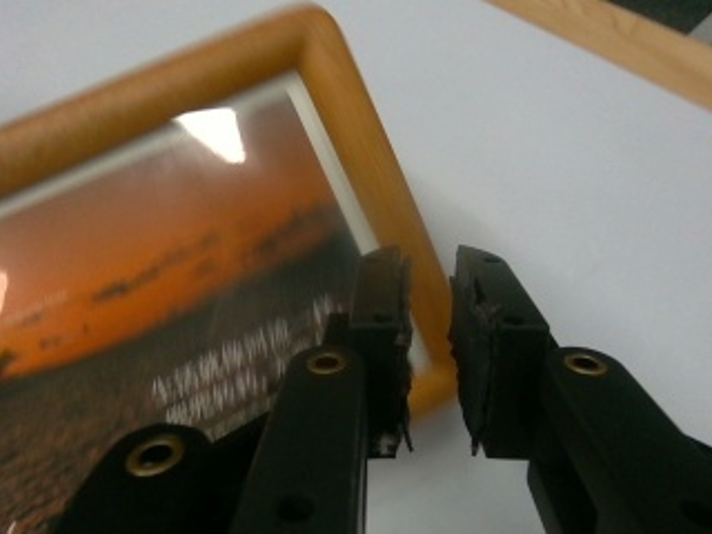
Prompt: Tell me the distance from the viewpoint to the surface at (704, 228). Answer in inches. Just the number.
Response: 8.2

Prompt: How far away from the viewer does the surface at (559, 130) sit in inches? Just the number.
Response: 9.6

Prompt: Find the depth of the surface at (377, 103). Answer in inches. Just the number.
Response: 10.3

Prompt: Distance of the surface at (579, 188) from the lens in inches? Just the number.
Response: 8.8

Prompt: Where along the depth axis is the surface at (7, 87), counting from the camera in inches? Just the number.
Response: 11.2

Prompt: The surface at (341, 350) closer than 7 inches to the lens?
Response: yep

Prompt: I want to know how far the surface at (523, 277) is from the surface at (341, 350). Answer in inches. Just the number.
Response: 5.8

Prompt: Camera-to-surface at (523, 277) range in inches? Just the number.
Response: 8.0

